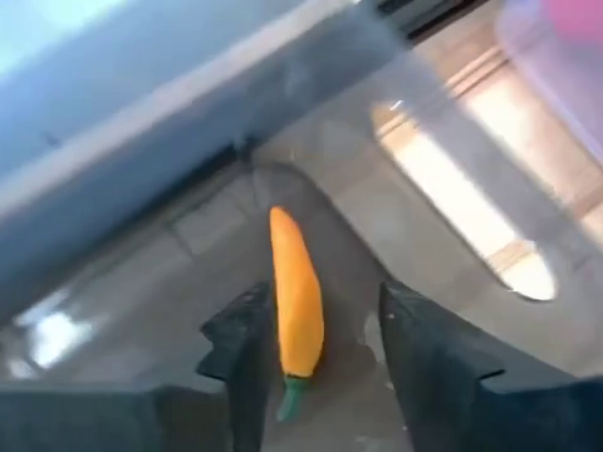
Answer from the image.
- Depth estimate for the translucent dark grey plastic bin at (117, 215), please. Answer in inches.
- approximately 5.5in
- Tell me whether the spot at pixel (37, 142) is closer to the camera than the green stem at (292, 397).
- no
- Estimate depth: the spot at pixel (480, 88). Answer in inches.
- approximately 6.5in
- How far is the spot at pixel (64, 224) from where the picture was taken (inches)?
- approximately 5.2in
